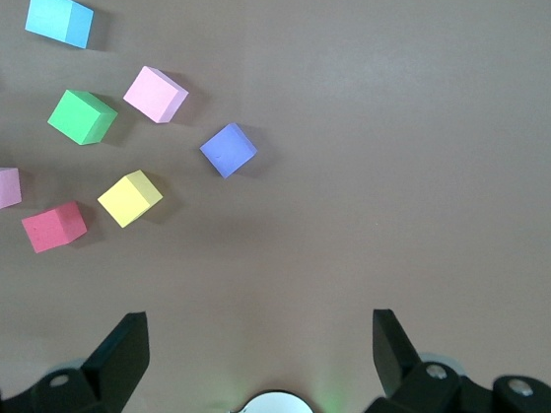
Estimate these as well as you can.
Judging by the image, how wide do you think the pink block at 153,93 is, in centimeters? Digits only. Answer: 7.3
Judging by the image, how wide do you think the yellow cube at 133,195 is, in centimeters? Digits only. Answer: 7.8
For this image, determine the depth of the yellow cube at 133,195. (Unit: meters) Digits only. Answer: 0.587
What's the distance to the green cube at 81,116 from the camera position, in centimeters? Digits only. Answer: 56.6
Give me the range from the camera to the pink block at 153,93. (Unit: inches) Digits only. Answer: 22.1
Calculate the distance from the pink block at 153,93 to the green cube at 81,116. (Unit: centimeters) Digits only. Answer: 11.5
